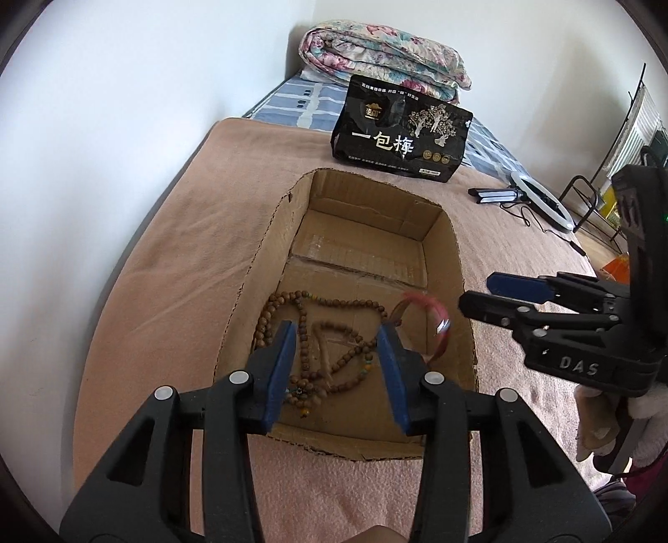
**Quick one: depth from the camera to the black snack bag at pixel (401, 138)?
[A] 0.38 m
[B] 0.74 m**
[A] 0.38 m

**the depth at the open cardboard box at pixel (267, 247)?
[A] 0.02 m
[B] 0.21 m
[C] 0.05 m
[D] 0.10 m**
[B] 0.21 m

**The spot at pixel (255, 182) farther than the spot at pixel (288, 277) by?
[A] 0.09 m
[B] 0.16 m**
[A] 0.09 m

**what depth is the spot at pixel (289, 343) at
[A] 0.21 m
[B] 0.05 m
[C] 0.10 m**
[C] 0.10 m

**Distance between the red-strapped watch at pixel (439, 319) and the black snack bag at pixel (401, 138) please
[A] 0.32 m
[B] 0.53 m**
[A] 0.32 m

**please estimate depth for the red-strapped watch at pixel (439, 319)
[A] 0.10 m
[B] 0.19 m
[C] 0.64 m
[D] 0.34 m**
[B] 0.19 m

